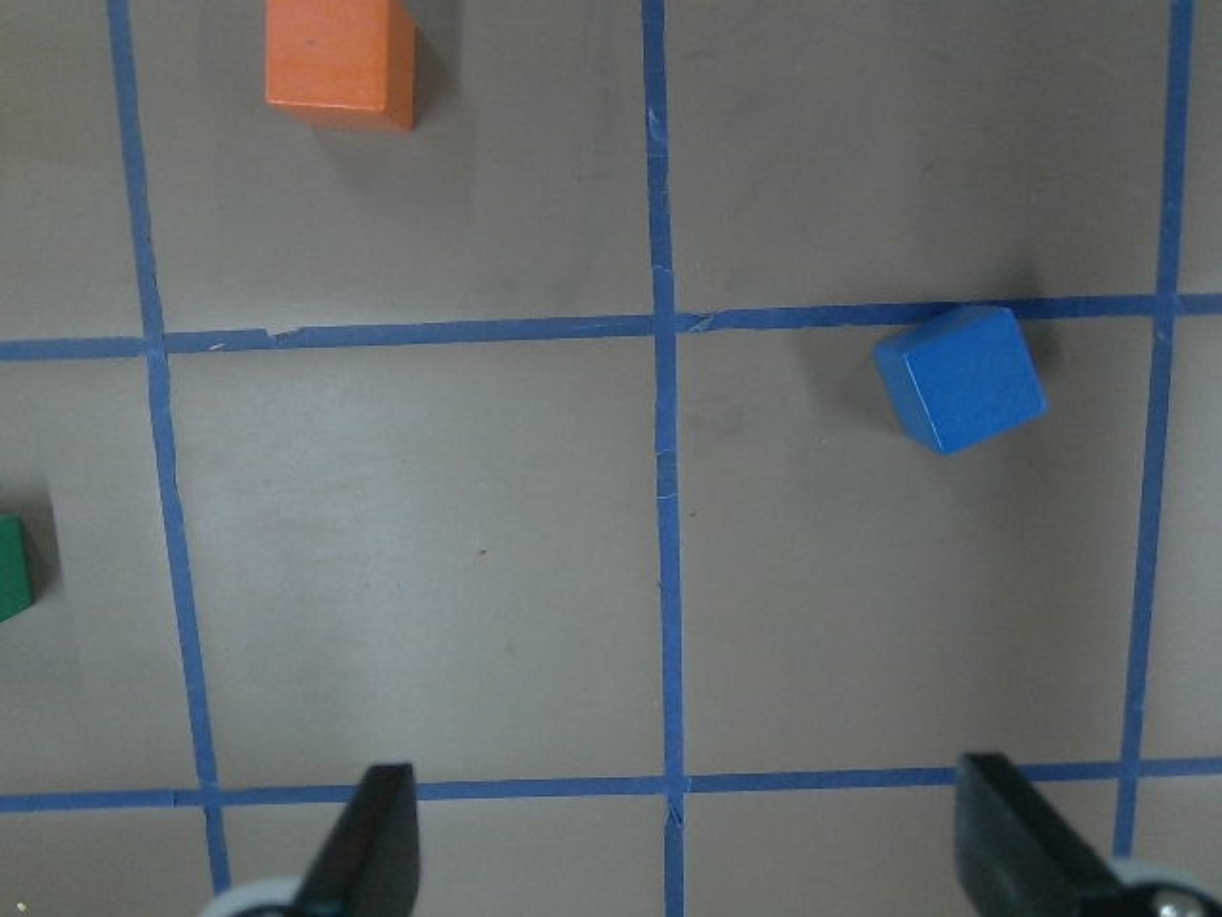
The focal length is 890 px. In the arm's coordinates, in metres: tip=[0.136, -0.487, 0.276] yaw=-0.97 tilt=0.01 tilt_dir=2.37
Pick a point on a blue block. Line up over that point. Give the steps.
Blue block: at (961, 381)
Spot straight below the gripper: (646, 511)
Error right in the picture ≈ 0.132 m
Error up in the picture ≈ 0.063 m
Picture right, in the arm's axes = (cos(yaw), sin(yaw)) = (cos(-0.97), sin(-0.97)) = (0.565, -0.825)
Picture up, in the arm's axes = (-sin(yaw), cos(yaw)) = (0.825, 0.565)
Move = error right · picture right + error up · picture up = 0.132 · (0.565, -0.825) + 0.063 · (0.825, 0.565) = (0.127, -0.073) m
New position = tip + move = (0.136, -0.487) + (0.127, -0.073) = (0.263, -0.560) m
Distance to move = √(0.127² + (-0.073)²) = 0.146 m
Lined up to begin with (within 0.02 m)? 0.146 ≥ 0.02, so no
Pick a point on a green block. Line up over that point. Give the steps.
Green block: at (14, 577)
Spot straight below the gripper: (646, 511)
Error right in the picture ≈ -0.312 m
Error up in the picture ≈ -0.026 m
Picture right, in the arm's axes = (cos(yaw), sin(yaw)) = (cos(-0.97), sin(-0.97)) = (0.565, -0.825)
Picture up, in the arm's axes = (-sin(yaw), cos(yaw)) = (0.825, 0.565)
Move = error right · picture right + error up · picture up = -0.312 · (0.565, -0.825) + (-0.026) · (0.825, 0.565) = (-0.198, 0.243) m
New position = tip + move = (0.136, -0.487) + (-0.198, 0.243) = (-0.062, -0.244) m
Distance to move = √((-0.198)² + 0.243²) = 0.313 m
Lined up to begin with (within 0.02 m)? 0.313 ≥ 0.02, so no
